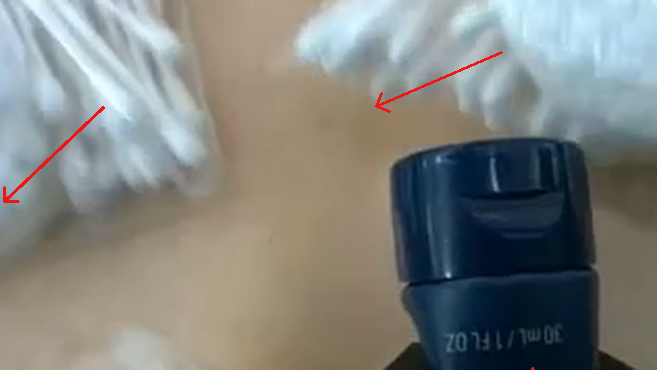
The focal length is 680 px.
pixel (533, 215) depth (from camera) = 84 millimeters
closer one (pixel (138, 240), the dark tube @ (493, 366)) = The dark tube @ (493, 366)
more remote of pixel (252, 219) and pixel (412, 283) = Pixel (252, 219)
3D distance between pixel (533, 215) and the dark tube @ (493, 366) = 20 millimeters
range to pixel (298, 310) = 123 millimeters
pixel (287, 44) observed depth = 139 millimeters
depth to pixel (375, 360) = 117 millimeters
